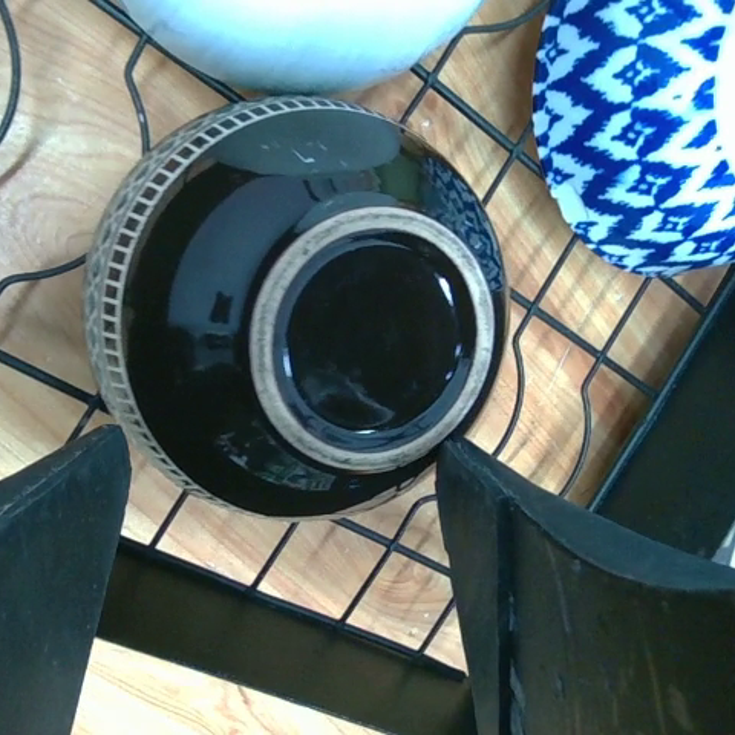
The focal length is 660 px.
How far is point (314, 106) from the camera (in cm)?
14.1
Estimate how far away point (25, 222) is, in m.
0.185
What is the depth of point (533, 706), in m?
0.083
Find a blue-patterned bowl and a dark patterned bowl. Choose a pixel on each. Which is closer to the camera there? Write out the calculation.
Blue-patterned bowl: at (725, 106), depth ≈ 16.6 cm
Dark patterned bowl: at (296, 279), depth ≈ 12.4 cm
Compare the depths: 12.4 < 16.6
Answer: dark patterned bowl
